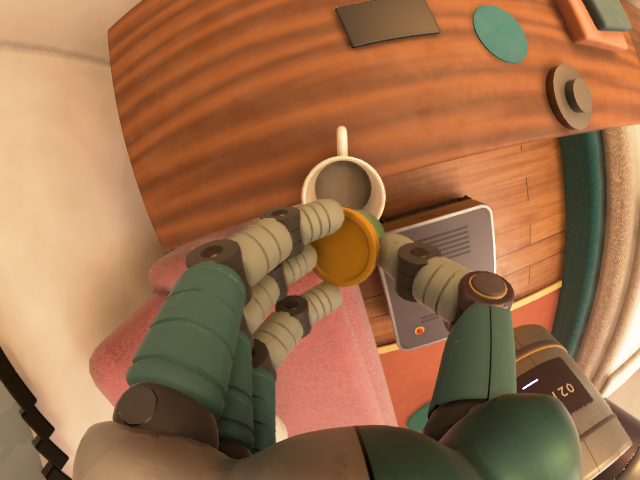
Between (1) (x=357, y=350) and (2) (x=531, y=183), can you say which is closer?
(1) (x=357, y=350)

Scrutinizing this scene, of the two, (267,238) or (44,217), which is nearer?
(267,238)

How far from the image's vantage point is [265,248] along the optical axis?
12.9 centimetres

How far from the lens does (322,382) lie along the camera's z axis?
37.33 inches

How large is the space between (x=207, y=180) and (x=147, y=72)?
0.243 meters

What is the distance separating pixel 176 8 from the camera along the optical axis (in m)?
0.261

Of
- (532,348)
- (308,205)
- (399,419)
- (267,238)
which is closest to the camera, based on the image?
(267,238)

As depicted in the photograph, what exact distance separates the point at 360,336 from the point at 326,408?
15.32 inches

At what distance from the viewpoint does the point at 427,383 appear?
1.546 meters

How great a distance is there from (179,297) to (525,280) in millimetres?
1812

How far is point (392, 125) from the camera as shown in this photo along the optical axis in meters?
0.314

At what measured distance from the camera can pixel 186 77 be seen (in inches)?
12.11

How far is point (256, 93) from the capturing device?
1.028ft

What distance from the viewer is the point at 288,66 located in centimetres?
29.7

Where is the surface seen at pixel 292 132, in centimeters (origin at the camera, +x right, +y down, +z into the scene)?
(-3.8, -14.8, 32.9)

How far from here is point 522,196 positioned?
3.588ft

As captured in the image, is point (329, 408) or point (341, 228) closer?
point (341, 228)

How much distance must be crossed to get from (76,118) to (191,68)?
3.794 ft

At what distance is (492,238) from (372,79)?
3.054 feet

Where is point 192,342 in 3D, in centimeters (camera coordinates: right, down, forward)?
(-3.7, 3.0, 6.4)

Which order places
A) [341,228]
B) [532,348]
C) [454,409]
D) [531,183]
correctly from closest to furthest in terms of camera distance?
[454,409], [341,228], [532,348], [531,183]

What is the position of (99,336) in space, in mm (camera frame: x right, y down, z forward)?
(-927, 406, 733)

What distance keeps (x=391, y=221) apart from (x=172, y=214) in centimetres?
87.4
